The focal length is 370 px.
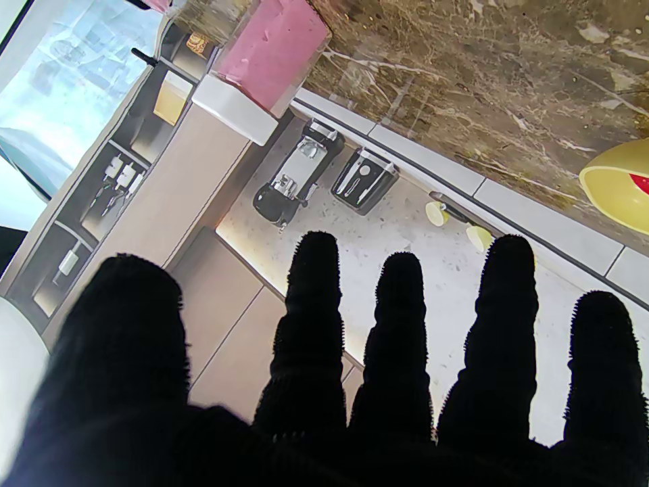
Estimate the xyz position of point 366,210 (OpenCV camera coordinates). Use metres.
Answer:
(0.080, -0.060, 0.678)

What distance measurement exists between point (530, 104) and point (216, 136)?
76.3 centimetres

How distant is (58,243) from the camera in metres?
1.10

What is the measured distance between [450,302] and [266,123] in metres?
0.40

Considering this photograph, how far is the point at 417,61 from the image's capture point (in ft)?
1.05

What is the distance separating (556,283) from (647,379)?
0.557 feet

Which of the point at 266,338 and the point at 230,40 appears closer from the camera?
the point at 230,40

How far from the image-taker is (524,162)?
371 millimetres

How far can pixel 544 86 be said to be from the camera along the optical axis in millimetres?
237

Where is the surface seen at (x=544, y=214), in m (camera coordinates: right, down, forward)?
(0.351, -0.047, 0.551)

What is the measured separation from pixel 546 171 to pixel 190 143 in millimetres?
808

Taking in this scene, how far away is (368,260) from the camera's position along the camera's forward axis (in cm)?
66.0

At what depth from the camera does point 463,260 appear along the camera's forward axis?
589 millimetres

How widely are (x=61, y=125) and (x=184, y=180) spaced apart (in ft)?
5.91

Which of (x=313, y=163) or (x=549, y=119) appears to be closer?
(x=549, y=119)

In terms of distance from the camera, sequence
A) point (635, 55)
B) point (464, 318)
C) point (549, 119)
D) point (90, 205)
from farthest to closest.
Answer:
1. point (90, 205)
2. point (464, 318)
3. point (549, 119)
4. point (635, 55)

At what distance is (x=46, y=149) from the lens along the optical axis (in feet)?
7.43

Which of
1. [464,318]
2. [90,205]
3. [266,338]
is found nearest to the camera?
[464,318]

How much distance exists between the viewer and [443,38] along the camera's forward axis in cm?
26.4

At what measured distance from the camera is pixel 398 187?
66.4cm

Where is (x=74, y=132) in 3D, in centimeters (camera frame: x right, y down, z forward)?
(-135.2, -60.5, 219.9)

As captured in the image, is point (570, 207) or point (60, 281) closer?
point (570, 207)

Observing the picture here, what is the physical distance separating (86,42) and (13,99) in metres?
0.58
